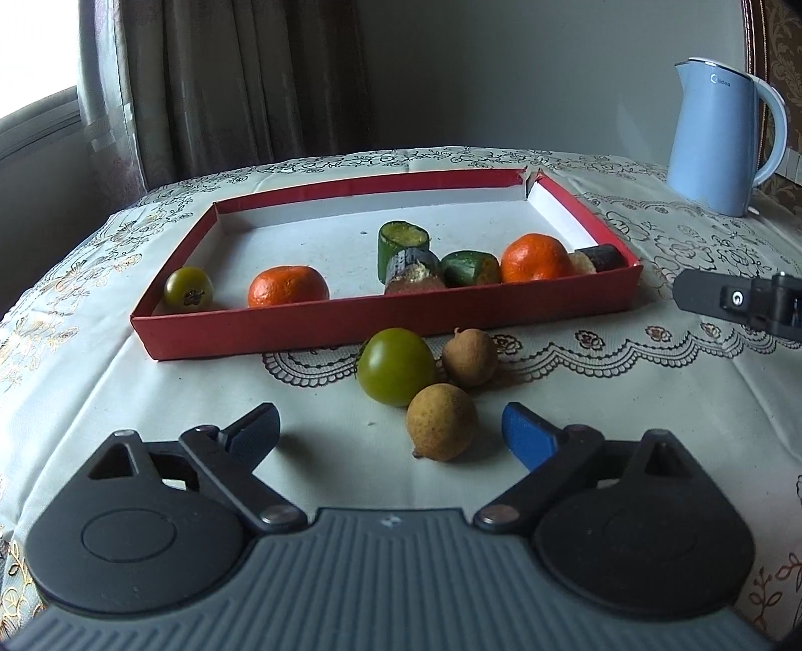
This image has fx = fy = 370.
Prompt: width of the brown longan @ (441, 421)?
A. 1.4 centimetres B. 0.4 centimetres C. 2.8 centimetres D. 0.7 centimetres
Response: C.

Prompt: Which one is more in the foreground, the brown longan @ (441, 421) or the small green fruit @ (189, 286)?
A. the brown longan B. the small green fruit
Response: A.

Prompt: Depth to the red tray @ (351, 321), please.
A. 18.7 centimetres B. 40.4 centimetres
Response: A.

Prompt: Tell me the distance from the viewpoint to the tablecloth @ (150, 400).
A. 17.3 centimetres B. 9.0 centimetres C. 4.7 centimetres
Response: A.

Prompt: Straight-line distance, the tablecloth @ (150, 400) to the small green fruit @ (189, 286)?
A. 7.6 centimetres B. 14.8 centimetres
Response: A.

